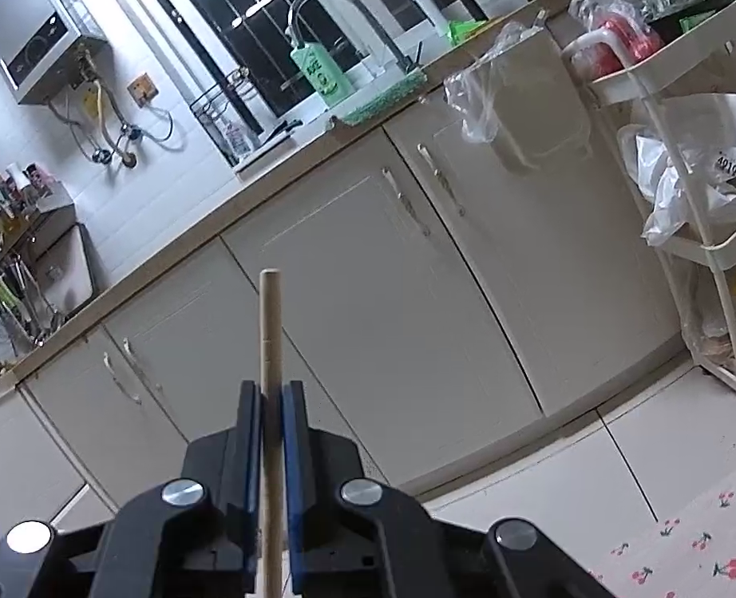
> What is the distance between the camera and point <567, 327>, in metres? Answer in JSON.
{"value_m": 0.914}
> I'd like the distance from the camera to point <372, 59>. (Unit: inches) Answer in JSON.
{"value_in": 54.2}
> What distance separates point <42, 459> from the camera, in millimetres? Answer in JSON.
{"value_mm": 1029}
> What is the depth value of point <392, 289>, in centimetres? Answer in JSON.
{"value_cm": 92.5}
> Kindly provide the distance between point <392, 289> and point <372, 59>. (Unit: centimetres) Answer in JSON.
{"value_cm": 83.8}
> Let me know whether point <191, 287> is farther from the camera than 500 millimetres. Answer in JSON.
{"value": true}
